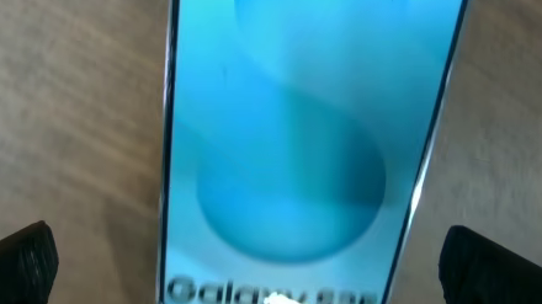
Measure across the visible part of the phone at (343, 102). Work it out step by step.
Real size ≈ 7.2 cm
Edges: (165, 93), (440, 107)
Size in the image = √((440 − 165)² + (107 − 93)²) = 275 px
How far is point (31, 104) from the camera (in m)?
0.109
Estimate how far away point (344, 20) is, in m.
0.096
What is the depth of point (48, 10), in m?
0.101
